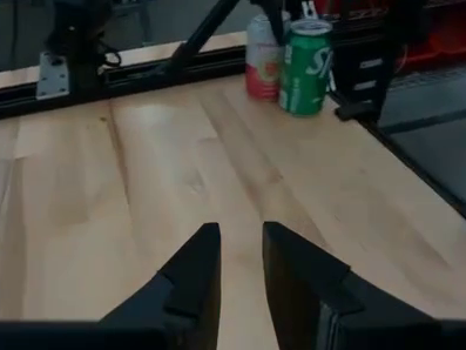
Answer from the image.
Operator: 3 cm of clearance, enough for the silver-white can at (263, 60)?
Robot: no
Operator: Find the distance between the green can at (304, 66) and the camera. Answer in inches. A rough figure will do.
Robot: 20 in
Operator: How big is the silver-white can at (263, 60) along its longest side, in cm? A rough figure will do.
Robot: 12 cm
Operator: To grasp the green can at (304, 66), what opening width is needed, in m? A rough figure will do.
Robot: 0.06 m
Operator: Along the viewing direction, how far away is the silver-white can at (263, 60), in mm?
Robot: 537 mm
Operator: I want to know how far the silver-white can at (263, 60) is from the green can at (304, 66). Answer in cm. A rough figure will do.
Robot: 6 cm
